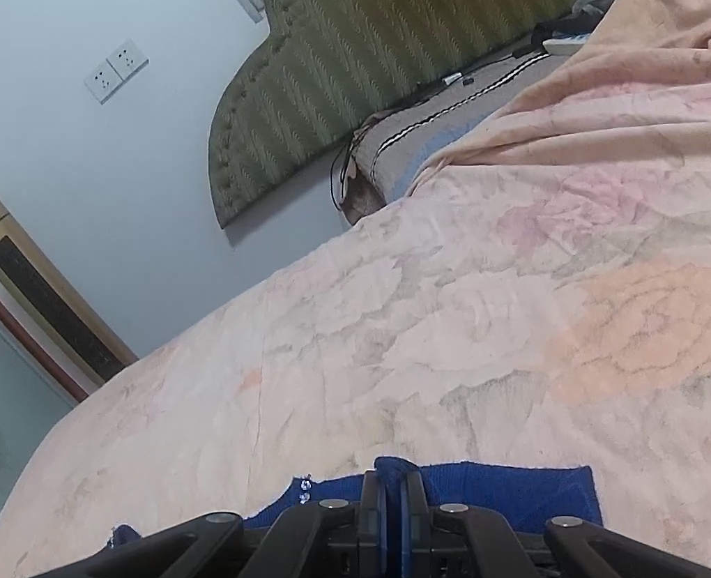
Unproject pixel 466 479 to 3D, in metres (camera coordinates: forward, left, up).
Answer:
(0.197, -0.045, -0.076)

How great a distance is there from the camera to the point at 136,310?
4.663 ft

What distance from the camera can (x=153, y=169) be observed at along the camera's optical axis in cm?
128.6

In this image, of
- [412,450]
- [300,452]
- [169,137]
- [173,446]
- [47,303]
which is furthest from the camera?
[169,137]

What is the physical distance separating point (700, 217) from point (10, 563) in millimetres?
704

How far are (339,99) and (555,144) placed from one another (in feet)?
3.137

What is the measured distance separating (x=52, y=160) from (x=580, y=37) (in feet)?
4.283

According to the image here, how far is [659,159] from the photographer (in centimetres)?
28.9

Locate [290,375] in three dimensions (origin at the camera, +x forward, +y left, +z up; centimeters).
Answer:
(37.6, 4.8, -6.2)

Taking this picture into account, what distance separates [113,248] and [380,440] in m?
1.305

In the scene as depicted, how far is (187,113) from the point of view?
49.16 inches

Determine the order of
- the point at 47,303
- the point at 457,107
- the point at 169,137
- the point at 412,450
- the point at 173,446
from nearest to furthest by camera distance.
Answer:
1. the point at 412,450
2. the point at 173,446
3. the point at 457,107
4. the point at 47,303
5. the point at 169,137

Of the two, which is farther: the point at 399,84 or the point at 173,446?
the point at 399,84

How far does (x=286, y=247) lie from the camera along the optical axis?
1.402m

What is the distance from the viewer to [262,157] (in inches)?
50.38

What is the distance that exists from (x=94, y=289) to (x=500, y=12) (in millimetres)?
1336

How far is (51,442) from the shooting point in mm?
694

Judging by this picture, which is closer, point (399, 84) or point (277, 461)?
point (277, 461)

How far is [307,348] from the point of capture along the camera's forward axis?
1.289ft

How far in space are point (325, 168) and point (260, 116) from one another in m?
0.219

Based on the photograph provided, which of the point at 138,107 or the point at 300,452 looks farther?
the point at 138,107

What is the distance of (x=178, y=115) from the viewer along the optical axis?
1.247 meters

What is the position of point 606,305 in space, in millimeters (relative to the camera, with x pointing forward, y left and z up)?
(230, -120, -5)
